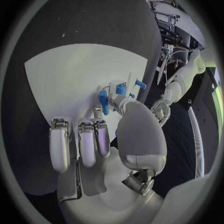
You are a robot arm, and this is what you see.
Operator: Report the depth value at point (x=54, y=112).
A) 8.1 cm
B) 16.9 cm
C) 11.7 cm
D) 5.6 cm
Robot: A
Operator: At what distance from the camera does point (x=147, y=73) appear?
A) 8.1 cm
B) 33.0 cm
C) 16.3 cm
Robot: B
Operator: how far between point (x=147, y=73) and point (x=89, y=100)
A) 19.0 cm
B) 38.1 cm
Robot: B
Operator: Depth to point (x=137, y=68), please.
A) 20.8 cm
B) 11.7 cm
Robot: A
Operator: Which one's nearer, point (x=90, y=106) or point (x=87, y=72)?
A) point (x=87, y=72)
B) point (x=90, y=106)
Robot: A
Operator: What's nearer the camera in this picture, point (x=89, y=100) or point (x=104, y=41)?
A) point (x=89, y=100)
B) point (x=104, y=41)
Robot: B
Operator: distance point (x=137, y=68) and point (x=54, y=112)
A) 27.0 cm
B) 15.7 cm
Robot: A
